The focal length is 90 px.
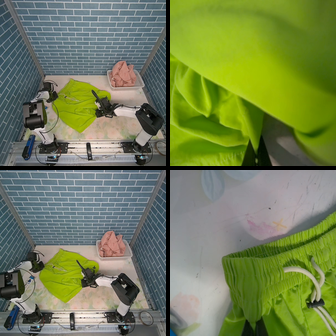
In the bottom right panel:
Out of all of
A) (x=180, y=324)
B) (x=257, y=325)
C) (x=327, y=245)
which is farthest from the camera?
(x=327, y=245)

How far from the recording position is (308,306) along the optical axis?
0.450 feet

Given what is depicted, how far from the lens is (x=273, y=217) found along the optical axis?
0.469 ft

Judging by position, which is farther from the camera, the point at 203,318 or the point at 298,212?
the point at 298,212

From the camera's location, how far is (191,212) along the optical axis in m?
0.125

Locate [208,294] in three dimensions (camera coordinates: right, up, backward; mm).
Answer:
(-61, -54, -125)

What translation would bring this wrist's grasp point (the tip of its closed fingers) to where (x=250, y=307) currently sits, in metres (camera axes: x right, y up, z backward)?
(-0.002, 0.011, 0.007)

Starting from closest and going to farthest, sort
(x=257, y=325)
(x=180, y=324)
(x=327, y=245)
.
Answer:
(x=257, y=325) < (x=180, y=324) < (x=327, y=245)

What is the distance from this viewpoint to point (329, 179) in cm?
16.0

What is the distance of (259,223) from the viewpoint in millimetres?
139

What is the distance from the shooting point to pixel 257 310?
8.1 centimetres

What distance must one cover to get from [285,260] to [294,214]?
0.071 meters

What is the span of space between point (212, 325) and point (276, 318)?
0.092 m

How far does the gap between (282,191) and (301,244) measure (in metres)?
0.079

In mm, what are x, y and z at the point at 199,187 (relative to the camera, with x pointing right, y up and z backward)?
(-69, 78, -127)

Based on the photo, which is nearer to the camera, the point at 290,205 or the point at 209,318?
the point at 209,318

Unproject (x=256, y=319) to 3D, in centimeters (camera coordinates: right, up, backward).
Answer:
(0.3, -5.2, -7.4)

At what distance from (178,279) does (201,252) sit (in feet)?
0.142

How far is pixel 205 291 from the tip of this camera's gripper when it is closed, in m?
0.074

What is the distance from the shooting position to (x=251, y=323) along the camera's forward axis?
0.070 metres

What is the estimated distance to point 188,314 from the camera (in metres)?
0.120

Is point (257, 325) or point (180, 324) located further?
point (180, 324)

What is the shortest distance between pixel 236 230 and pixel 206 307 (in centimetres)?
10.8

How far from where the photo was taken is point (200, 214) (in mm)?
127

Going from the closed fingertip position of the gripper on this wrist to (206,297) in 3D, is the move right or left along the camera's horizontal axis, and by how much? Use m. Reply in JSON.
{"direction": "left", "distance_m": 0.064}

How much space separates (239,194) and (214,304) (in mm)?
148

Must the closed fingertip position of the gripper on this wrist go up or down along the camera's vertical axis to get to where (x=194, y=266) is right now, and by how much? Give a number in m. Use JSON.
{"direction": "up", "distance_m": 0.041}
